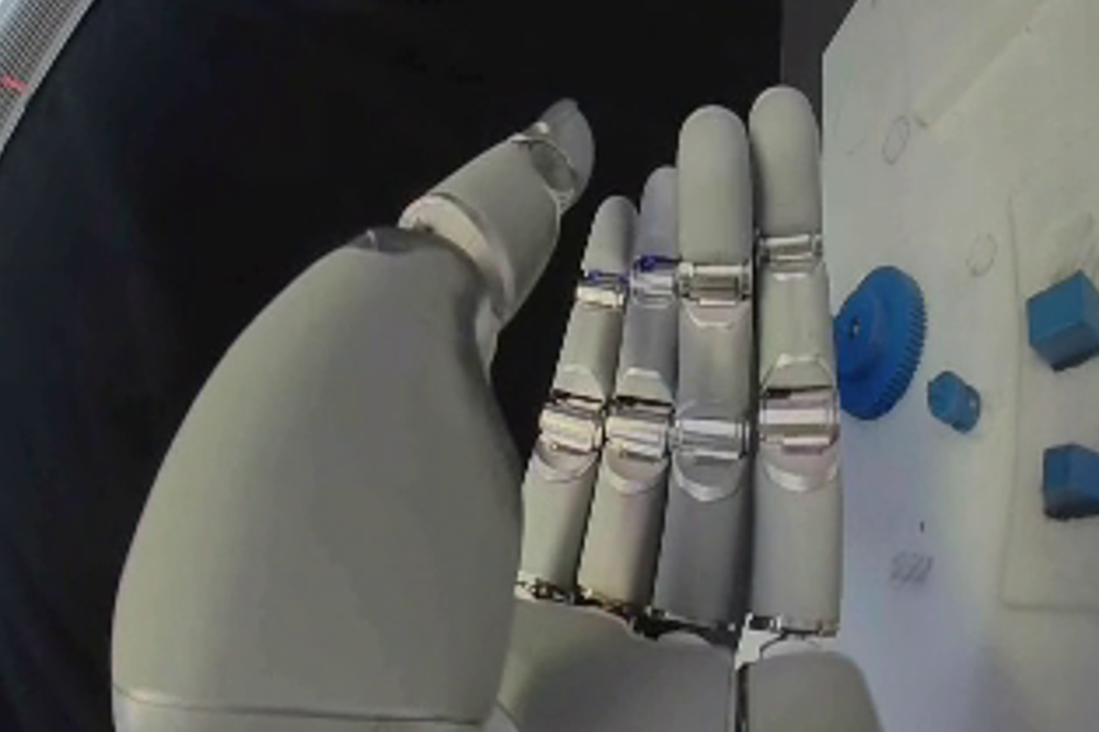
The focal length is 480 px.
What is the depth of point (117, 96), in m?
0.748
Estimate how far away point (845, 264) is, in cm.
24.0
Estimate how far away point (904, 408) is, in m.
0.154
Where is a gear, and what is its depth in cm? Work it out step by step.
Location: (880, 327)
Endpoints: (880, 267), (880, 415)
Size in pixels = 415 - 267 = 148 px
Physical size ≈ 5.7 cm
Distance = focal length × physical size / size in pixels = 480 × 5.7 / 148 = 18.5 cm
